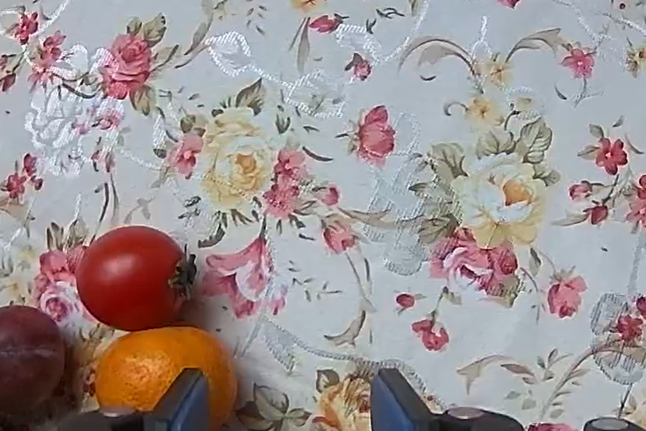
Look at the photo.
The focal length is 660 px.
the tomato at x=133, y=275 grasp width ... 3.4cm
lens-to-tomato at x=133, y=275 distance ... 18.5cm
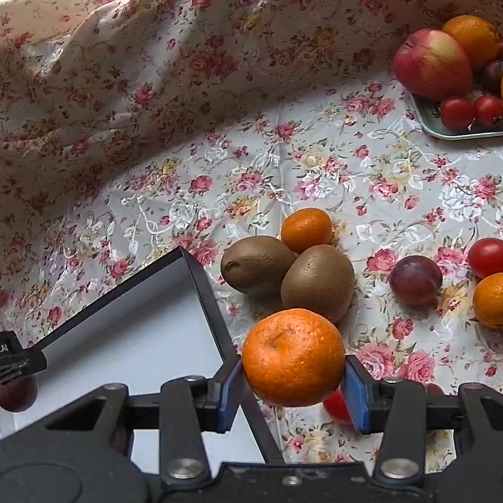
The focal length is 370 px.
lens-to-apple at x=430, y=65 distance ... 26.8cm
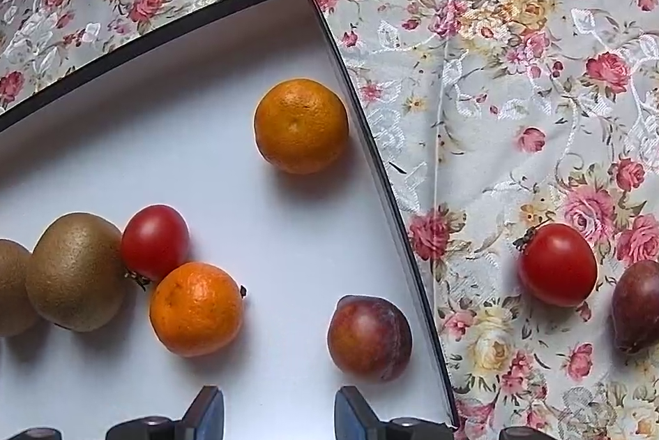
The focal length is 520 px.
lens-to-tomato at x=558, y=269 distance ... 18.8cm
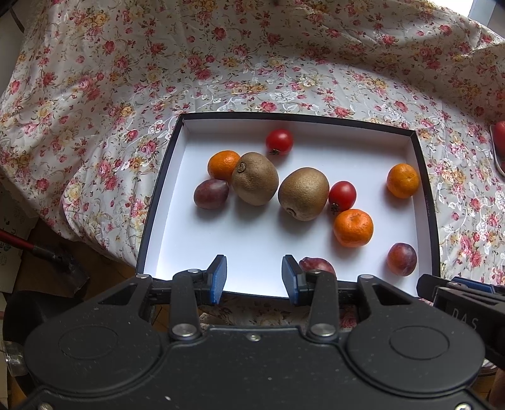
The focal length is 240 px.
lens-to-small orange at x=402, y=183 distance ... 23.2cm
